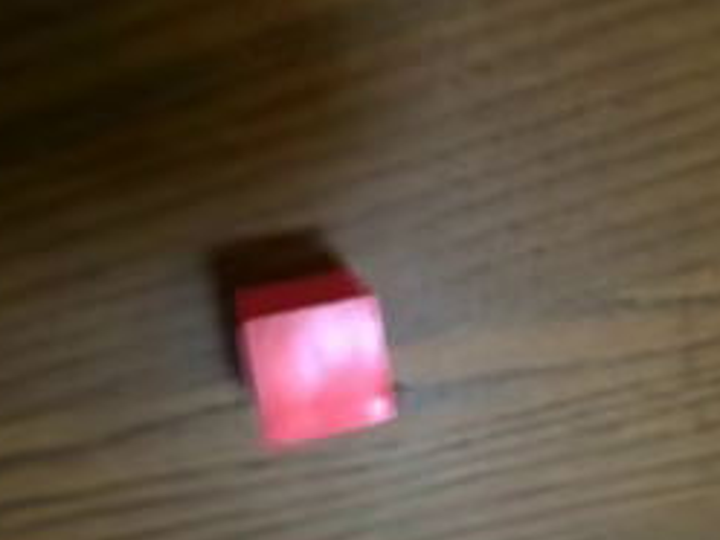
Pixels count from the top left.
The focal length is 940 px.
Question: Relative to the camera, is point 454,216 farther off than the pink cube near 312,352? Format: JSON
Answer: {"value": true}

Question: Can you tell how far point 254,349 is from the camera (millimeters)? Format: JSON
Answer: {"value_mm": 180}

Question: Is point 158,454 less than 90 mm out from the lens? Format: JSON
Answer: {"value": false}

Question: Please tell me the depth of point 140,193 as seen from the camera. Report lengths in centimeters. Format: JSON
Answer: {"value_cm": 19.7}

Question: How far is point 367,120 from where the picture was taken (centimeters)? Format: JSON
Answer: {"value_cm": 20.3}

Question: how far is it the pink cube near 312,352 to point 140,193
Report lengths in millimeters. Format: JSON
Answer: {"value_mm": 51}

